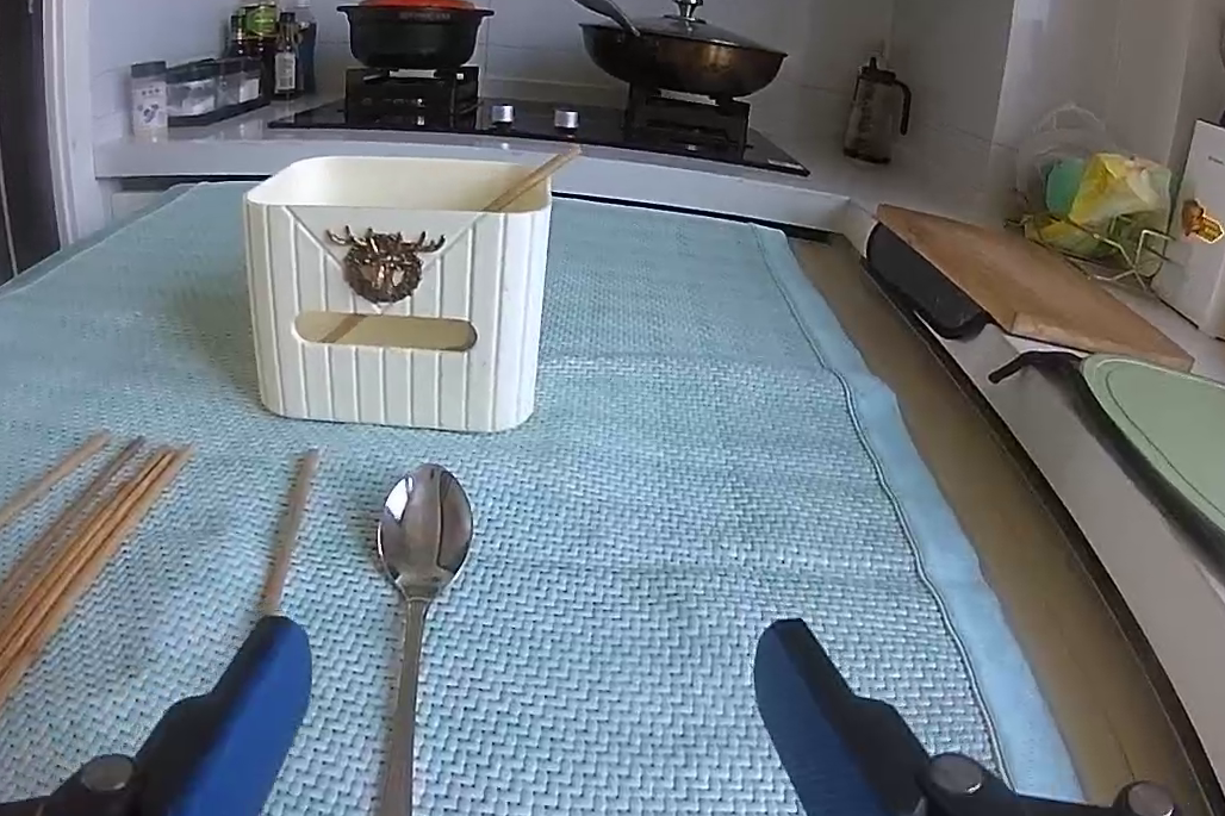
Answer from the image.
Query: Let me know the depth of the cream utensil holder. Answer in inches. Number only.
Result: 13.5
Query: Could you tell me the width of the cream utensil holder? Answer in inches. Number only.
Result: 6.1
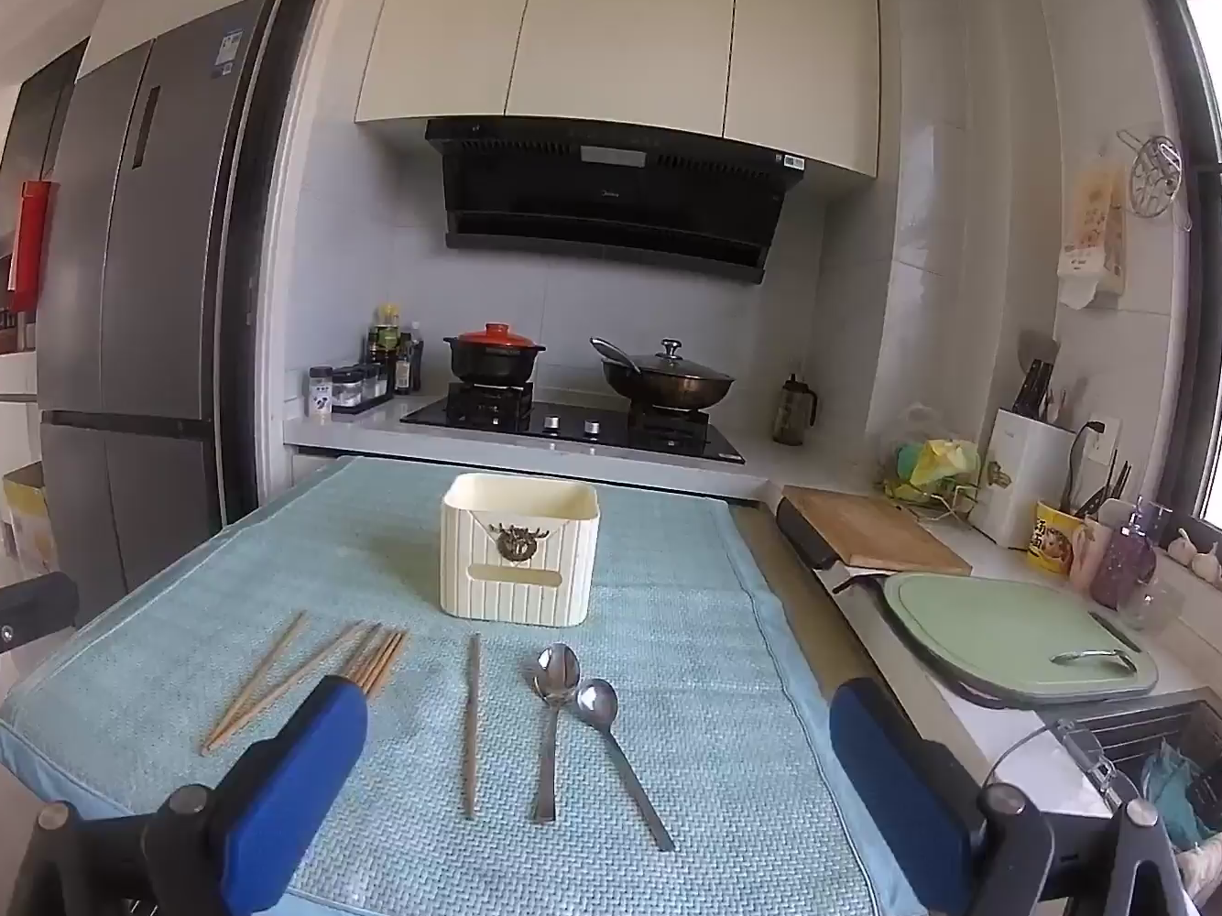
Query: Let me know the depth of the wooden board near 871,533. Answer in inches. Number only.
Result: 30.3
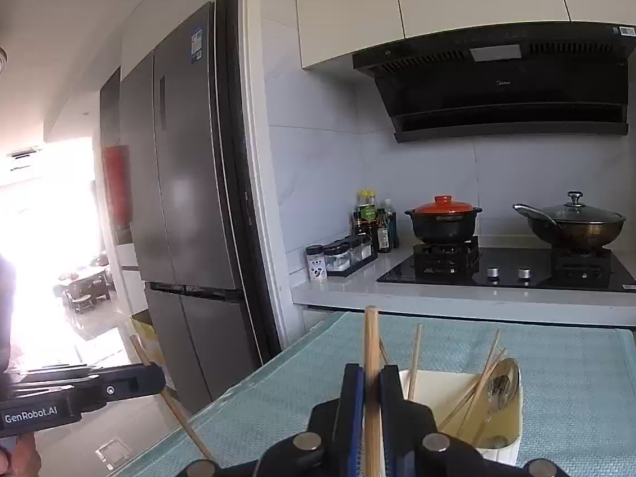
Query: Let me know the depth of the grey fridge. Answer in inches. Number only.
Result: 45.8
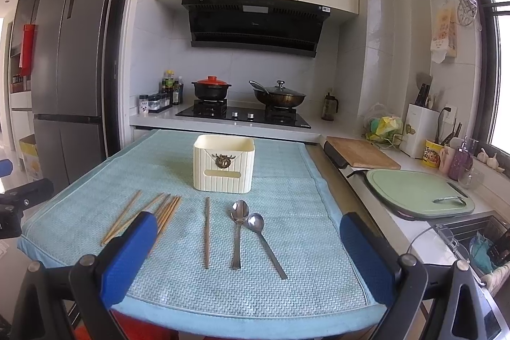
Query: Let me know the depth of the cream utensil holder near 224,160. Answer in inches. Number only.
Result: 22.2
